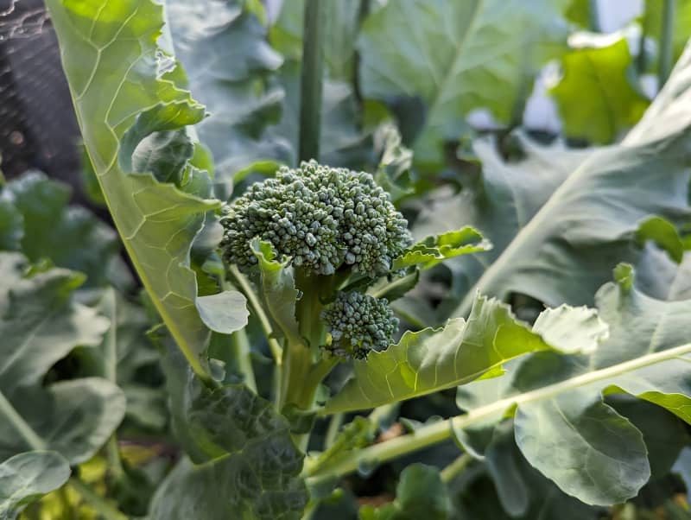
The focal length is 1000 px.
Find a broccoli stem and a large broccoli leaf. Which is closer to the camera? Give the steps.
Broccoli stem: at (309, 349), depth ≈ 43.5 cm
Large broccoli leaf: at (461, 353), depth ≈ 37.8 cm
Depths: 37.8 < 43.5
Answer: large broccoli leaf
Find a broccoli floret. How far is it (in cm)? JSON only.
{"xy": [318, 221], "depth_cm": 40.1}
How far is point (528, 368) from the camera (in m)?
0.459
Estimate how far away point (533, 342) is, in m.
0.356
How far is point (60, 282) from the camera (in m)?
0.499
